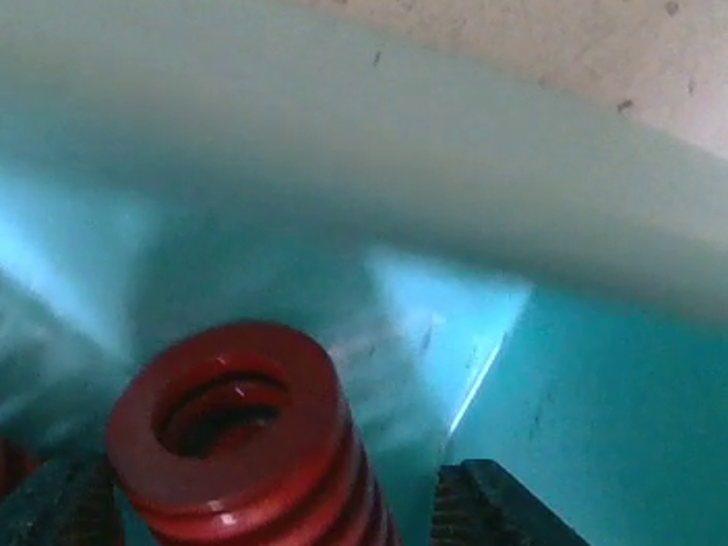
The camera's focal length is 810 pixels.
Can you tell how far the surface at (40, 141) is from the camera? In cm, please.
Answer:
9.1 centimetres.
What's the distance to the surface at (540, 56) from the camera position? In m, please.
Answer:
0.107 metres.
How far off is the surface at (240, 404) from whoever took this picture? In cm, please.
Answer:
10.6 centimetres.
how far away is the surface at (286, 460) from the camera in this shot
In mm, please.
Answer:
89 millimetres.
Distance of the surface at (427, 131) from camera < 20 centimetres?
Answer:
Yes.
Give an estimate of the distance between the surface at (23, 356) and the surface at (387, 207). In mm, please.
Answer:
53 millimetres.
